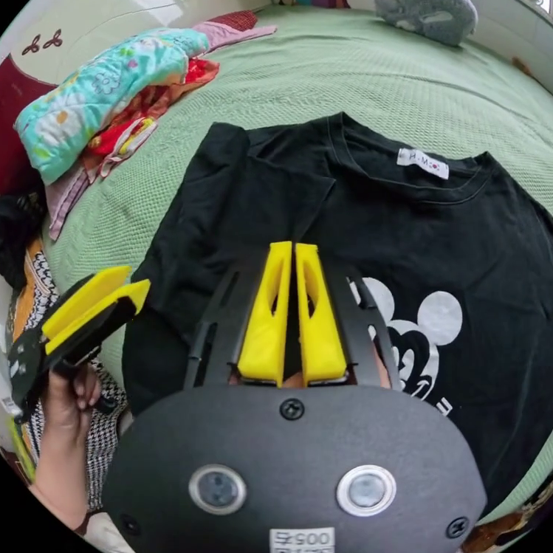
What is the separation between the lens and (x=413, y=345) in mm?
150

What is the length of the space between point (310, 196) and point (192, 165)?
143 mm

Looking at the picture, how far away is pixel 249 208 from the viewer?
0.657 ft

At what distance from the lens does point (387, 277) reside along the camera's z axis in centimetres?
16.6

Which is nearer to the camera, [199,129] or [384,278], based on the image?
[384,278]

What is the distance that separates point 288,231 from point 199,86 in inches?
19.87

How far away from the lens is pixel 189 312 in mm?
193

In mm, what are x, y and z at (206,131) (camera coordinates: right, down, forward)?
(-124, -237, 279)

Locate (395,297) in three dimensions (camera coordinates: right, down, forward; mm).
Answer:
(104, 20, 161)

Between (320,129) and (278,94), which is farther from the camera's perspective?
(278,94)

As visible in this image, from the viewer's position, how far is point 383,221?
17.4 centimetres

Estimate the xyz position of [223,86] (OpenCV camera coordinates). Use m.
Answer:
(-0.135, -0.419, 0.330)

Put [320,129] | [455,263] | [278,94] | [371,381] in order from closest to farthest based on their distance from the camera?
[371,381] → [455,263] → [320,129] → [278,94]

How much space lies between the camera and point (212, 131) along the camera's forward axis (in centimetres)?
21.0

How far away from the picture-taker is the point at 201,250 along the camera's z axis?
0.195 meters

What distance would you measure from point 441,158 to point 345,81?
0.231 metres

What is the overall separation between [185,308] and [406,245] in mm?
222

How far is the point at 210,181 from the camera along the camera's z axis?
0.199 meters

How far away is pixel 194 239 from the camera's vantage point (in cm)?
19.2

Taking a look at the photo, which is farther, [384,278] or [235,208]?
[235,208]

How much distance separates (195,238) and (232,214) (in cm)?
4.5

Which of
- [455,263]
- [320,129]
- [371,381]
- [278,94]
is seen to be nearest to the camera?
[371,381]

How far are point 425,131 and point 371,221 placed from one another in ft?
0.600
